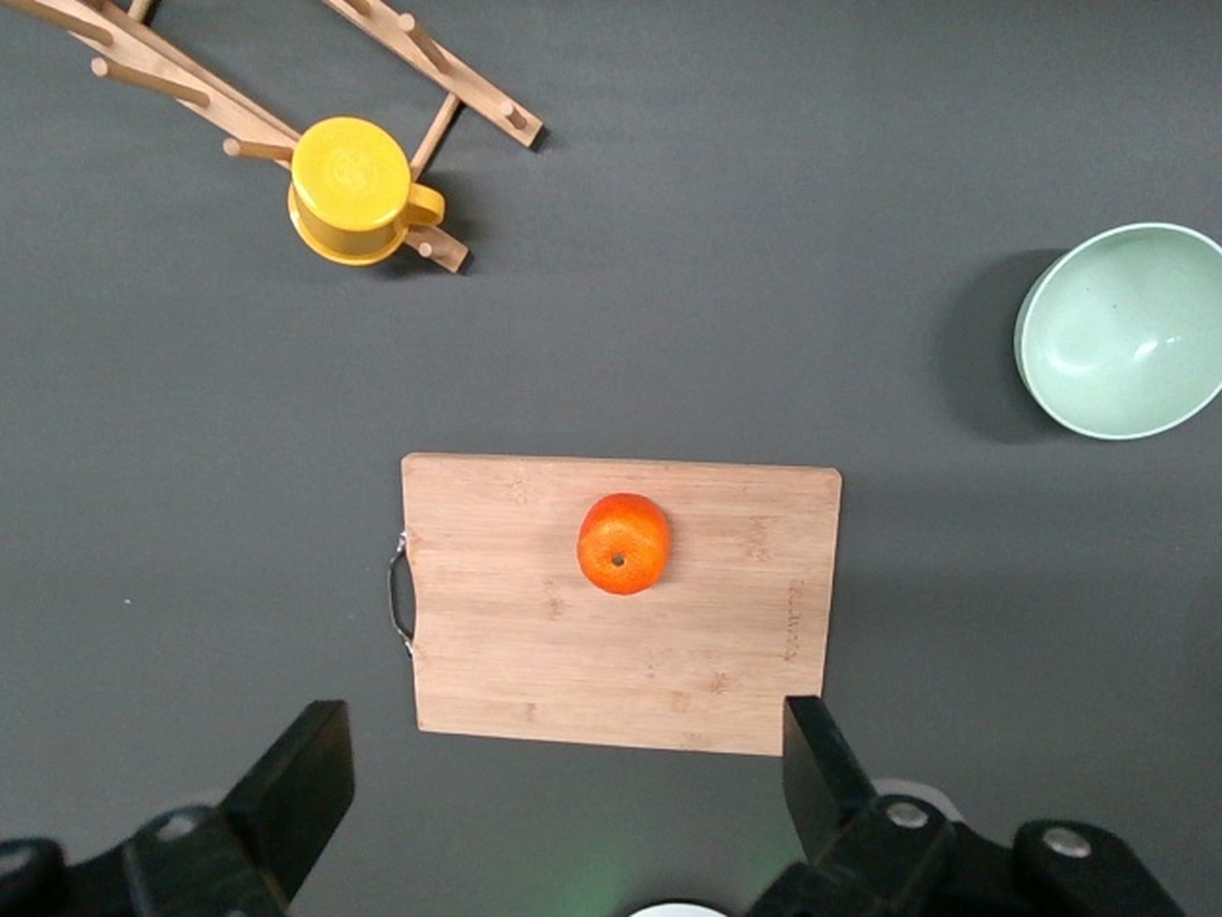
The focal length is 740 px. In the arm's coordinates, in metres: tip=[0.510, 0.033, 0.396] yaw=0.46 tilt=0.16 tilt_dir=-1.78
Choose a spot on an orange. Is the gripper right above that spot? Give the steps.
Orange: at (625, 543)
Spot straight below the gripper: (657, 433)
Gap right in the image: about -0.019 m
Gap up in the image: about -0.064 m
Image right, in the arm's axes = (cos(yaw), sin(yaw)) = (cos(0.46), sin(0.46)) = (0.896, 0.444)
Image up, in the arm's axes = (-sin(yaw), cos(yaw)) = (-0.444, 0.896)
Move = gap right * image right + gap up * image up = -0.019 * (0.896, 0.444) + (-0.064) * (-0.444, 0.896) = (0.011, -0.066) m
Target = tip + move = (0.510, 0.033) + (0.011, -0.066) = (0.521, -0.033) m
Distance to move = sqrt(0.011^2 + (-0.066)^2) = 0.067 m
Lined up (within 0.02 m)? 0.067 >= 0.02, so no
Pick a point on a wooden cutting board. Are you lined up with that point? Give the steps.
Wooden cutting board: at (621, 669)
Spot straight below the gripper: (657, 433)
Gap right in the image: about -0.029 m
Gap up in the image: about -0.189 m
Image right, in the arm's axes = (cos(yaw), sin(yaw)) = (cos(0.46), sin(0.46)) = (0.896, 0.444)
Image up, in the arm's axes = (-sin(yaw), cos(yaw)) = (-0.444, 0.896)
Move = gap right * image right + gap up * image up = -0.029 * (0.896, 0.444) + (-0.189) * (-0.444, 0.896) = (0.058, -0.182) m
Target = tip + move = (0.510, 0.033) + (0.058, -0.182) = (0.568, -0.149) m
Distance to move = sqrt(0.058^2 + (-0.182)^2) = 0.191 m
Lined up (within 0.02 m)? 0.191 >= 0.02, so no
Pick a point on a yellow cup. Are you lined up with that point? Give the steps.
Yellow cup: at (352, 188)
Spot straight below the gripper: (657, 433)
Gap right in the image: about -0.174 m
Gap up in the image: about 0.165 m
Image right, in the arm's axes = (cos(yaw), sin(yaw)) = (cos(0.46), sin(0.46)) = (0.896, 0.444)
Image up, in the arm's axes = (-sin(yaw), cos(yaw)) = (-0.444, 0.896)
Move = gap right * image right + gap up * image up = -0.174 * (0.896, 0.444) + 0.165 * (-0.444, 0.896) = (-0.229, 0.071) m
Target = tip + move = (0.510, 0.033) + (-0.229, 0.071) = (0.281, 0.104) m
Distance to move = sqrt((-0.229)^2 + 0.071^2) = 0.240 m
Lined up (within 0.02 m)? 0.240 >= 0.02, so no
